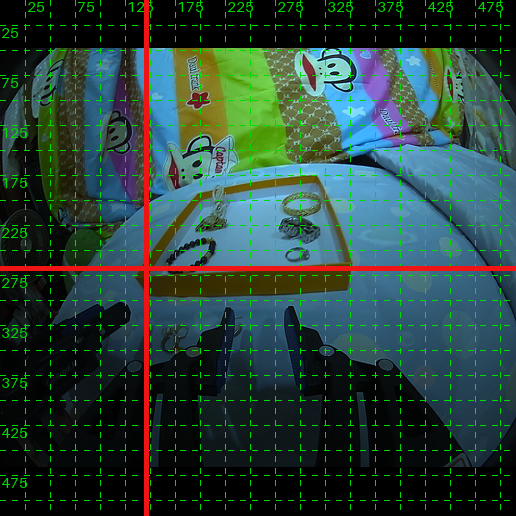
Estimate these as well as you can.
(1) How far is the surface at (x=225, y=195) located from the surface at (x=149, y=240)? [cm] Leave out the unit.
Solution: 15.0
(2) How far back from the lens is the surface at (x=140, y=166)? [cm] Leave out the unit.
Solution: 51.7
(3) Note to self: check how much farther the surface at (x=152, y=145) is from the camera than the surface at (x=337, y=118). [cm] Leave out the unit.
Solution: 8.2
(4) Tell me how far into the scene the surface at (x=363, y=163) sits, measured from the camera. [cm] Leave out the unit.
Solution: 39.8
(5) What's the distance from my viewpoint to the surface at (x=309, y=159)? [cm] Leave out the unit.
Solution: 41.9
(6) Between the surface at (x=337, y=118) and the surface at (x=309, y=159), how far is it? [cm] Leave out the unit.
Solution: 15.0
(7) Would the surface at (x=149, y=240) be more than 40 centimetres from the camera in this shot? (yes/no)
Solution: No.
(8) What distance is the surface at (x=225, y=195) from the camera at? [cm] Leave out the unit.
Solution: 31.7
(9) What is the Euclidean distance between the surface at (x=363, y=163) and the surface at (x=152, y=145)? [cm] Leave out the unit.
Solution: 59.5
